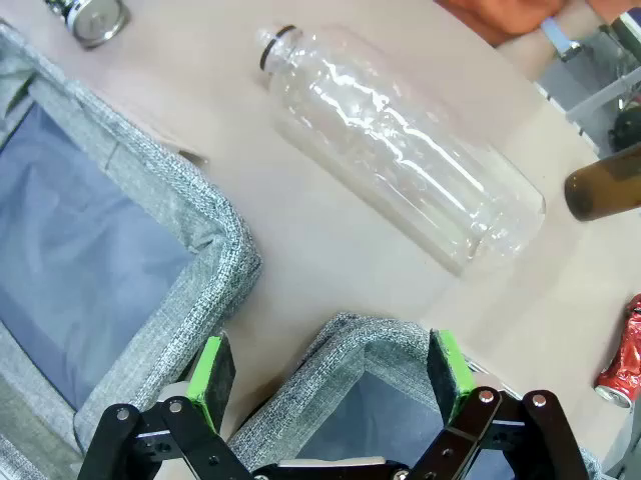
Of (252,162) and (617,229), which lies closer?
(252,162)

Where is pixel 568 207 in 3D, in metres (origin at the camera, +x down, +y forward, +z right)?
(-0.040, 0.308, 0.251)

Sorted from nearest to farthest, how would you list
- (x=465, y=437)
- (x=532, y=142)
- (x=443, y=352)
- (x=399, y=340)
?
(x=465, y=437)
(x=443, y=352)
(x=399, y=340)
(x=532, y=142)

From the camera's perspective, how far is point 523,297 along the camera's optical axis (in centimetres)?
28.5

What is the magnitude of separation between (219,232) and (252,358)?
117 millimetres

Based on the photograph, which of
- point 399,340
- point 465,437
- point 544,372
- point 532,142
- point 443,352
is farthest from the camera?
point 532,142

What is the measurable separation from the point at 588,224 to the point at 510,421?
32.9 cm

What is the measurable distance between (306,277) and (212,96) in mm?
163

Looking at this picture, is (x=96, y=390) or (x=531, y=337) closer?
(x=96, y=390)

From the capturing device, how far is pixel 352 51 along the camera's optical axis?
0.287 m

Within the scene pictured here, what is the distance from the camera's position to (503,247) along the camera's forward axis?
11.30 inches

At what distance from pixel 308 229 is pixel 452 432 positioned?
0.650 ft

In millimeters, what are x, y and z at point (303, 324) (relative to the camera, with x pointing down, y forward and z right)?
(56, 255, -12)

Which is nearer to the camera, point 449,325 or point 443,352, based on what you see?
point 443,352

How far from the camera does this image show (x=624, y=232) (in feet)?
1.055

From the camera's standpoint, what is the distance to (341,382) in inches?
9.33

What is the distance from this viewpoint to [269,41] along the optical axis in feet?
0.918

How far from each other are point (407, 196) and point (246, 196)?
124mm

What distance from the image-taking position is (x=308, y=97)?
27.8 cm

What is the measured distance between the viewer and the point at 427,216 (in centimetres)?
28.0

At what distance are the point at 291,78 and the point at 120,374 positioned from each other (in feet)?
0.863

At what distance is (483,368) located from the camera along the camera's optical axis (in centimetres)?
27.1

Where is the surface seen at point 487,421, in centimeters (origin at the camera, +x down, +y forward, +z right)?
(4.8, 8.4, 4.5)
